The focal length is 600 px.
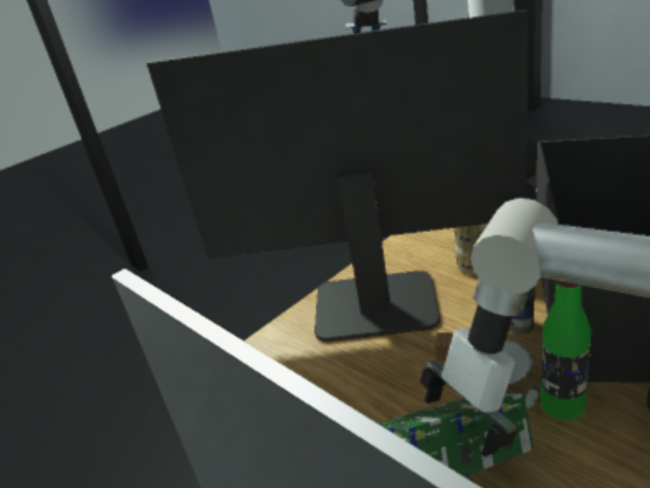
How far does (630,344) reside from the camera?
2.631 feet

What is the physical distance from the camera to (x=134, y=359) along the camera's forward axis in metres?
2.375

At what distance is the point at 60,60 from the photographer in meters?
2.413

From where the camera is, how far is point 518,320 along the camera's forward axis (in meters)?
0.947

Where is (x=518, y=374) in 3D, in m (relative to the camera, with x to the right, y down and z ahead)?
(0.291, 0.195, 0.881)

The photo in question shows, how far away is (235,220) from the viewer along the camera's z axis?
39.50 inches

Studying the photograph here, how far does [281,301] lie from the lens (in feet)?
8.299

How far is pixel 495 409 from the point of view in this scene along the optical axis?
0.659 metres

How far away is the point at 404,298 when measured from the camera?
1.079 m

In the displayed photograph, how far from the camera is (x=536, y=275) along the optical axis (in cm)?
58.2

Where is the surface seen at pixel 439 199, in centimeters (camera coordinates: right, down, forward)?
(18.8, -7.3, 96.8)

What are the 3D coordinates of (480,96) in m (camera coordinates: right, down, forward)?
(0.234, -0.221, 0.875)

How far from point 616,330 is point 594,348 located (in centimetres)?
4.2
